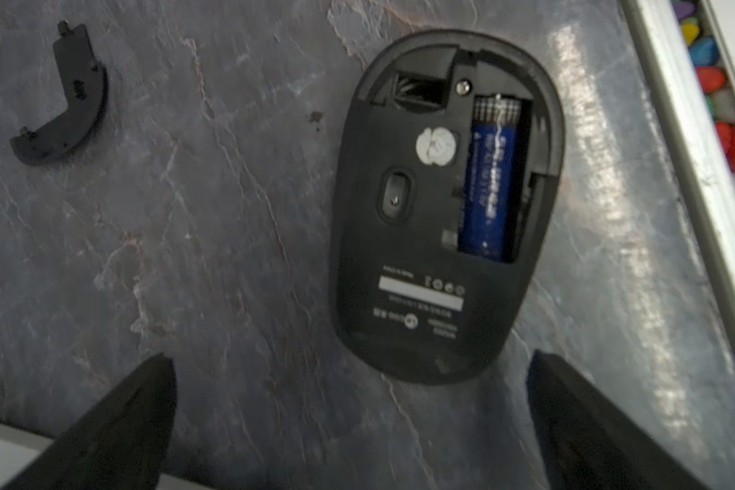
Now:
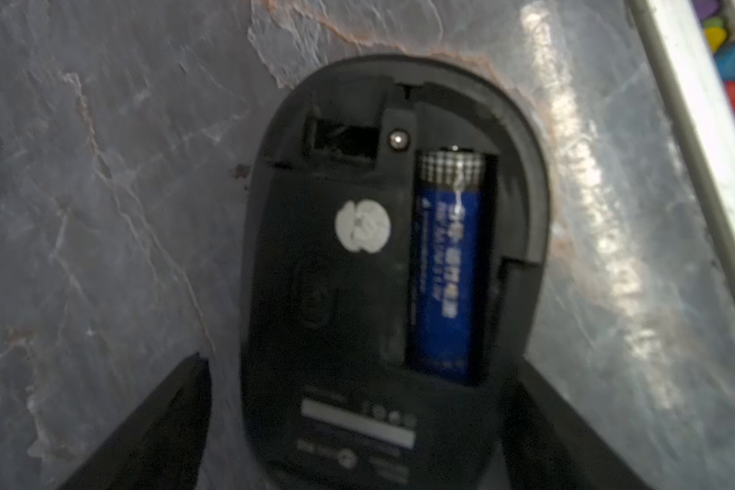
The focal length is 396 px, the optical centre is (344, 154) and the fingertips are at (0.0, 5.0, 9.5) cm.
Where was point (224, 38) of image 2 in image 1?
[309, 17]
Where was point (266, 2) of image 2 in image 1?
out of view
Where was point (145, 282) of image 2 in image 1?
[234, 198]
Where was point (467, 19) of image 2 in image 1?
[496, 9]
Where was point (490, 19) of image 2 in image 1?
[514, 9]
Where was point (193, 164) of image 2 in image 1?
[278, 110]
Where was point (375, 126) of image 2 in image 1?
[445, 78]
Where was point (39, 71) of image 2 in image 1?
[164, 36]
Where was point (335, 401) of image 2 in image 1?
[405, 277]
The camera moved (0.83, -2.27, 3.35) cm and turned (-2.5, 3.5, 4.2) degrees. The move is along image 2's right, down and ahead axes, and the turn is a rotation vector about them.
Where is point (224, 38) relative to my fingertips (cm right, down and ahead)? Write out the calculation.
Same point in image 1: (309, 17)
Lens distortion: small
Without the rotation = (309, 17) rotated by (2.5, -3.5, -4.2) degrees = (273, 0)
Shift in x = 273 - 224 = 49 px
Pixels from centre = 273 - 344 = -71 px
Depth = (focal length * move right - pixels from centre * move ahead) / shift = (396 * 0.83 - (-71) * 3.35) / 49 = (328.68 - (-237.85)) / 49 = 566.53 / 49 = 11.6 cm
Right of the camera ~ -3.5 cm
Down from the camera ~ -3.2 cm
From the fingertips = (right, down, depth) - fingertips = (-3.5, -3.2, 11.6) - (0.0, 5.0, 9.5) = (-3.5, -8.2, 2.1) cm
Between the fingers? no
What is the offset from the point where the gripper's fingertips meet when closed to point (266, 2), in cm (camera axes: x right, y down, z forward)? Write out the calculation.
Same point in image 1: out of view, so can't triangulate
Estimated depth ~ 11.1 cm
Right of the camera ~ -2.2 cm
Down from the camera ~ -4.0 cm
From the fingertips = (right, down, depth) - fingertips = (-2.2, -4.0, 11.1) - (0.0, 5.0, 9.5) = (-2.2, -9.0, 1.6) cm
Between the fingers? no
